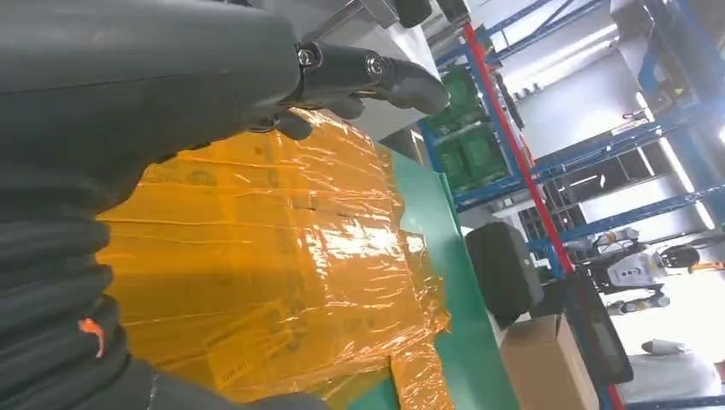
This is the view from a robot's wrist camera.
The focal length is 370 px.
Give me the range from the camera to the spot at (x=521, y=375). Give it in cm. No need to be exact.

72 centimeters

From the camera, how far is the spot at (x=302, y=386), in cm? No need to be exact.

27 centimeters

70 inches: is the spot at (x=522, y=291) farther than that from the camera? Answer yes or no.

No

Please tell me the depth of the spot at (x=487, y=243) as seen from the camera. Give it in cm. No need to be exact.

82 centimeters

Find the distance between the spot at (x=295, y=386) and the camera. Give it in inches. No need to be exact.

10 inches

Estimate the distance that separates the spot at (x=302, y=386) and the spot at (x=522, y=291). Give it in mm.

645 millimeters

